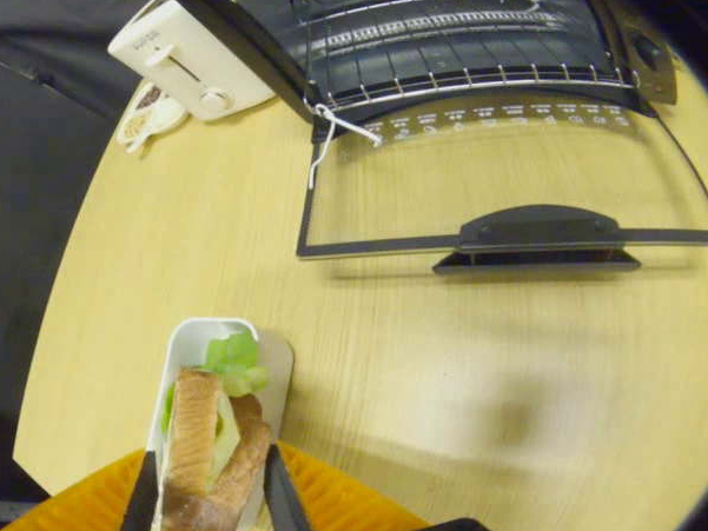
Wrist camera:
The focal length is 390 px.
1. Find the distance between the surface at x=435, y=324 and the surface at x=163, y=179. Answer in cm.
roughly 35.3 cm
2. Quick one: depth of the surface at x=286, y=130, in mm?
The surface at x=286, y=130 sits about 353 mm away.
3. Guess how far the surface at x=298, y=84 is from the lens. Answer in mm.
Maybe 251 mm.
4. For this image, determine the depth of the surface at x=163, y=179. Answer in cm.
40.0 cm from the camera.
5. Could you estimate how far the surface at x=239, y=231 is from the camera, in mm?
Around 314 mm.
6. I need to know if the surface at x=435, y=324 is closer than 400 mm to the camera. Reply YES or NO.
YES.
